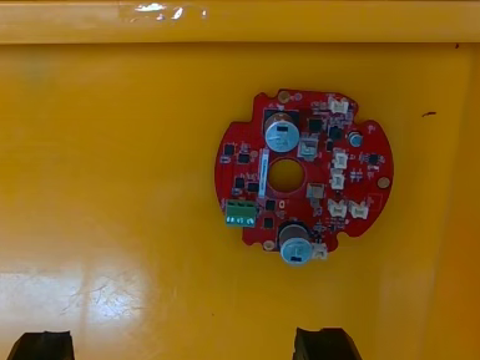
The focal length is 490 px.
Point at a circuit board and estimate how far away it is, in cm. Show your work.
Position in the image: (348, 175)
Endpoints: (242, 236), (354, 118)
Apparent span = √((354 - 242)² + (236 - 118)²) = 163 px
Physical span ≈ 8.8 cm
Distance from the camera = focal length × physical span / apparent span = 490 × 8.8 / 163 = 26.5 cm
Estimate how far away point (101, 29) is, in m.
0.176
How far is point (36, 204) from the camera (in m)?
0.265
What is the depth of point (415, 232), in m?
0.281
